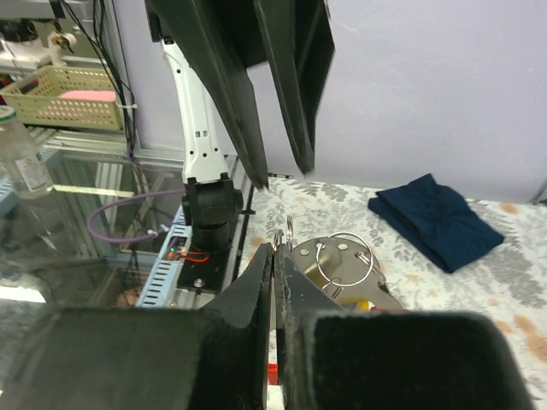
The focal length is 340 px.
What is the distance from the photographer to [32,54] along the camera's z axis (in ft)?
3.55

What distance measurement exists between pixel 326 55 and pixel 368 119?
61.7 cm

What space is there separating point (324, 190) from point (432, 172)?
0.941 ft

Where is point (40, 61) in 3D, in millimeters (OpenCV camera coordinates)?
(-778, -488, 1090)

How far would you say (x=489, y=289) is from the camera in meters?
0.57

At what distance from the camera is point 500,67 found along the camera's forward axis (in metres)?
0.65

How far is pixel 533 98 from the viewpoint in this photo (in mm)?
686

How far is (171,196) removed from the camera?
69.1cm

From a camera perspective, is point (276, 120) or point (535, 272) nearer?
point (535, 272)

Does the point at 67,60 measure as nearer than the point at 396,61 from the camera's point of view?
No

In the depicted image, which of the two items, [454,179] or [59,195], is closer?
[59,195]

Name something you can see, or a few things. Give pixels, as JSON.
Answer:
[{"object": "grey fob", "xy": [342, 272]}, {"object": "larger ring", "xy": [346, 256]}, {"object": "keyring", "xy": [290, 230]}]

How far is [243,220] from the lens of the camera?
647 millimetres

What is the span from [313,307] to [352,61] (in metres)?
0.68

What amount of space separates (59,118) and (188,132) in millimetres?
595

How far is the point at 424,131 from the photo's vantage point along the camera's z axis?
0.75m

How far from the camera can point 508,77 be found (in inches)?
26.10

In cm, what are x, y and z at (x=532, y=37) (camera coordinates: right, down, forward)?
(47.6, -32.0, 61.7)
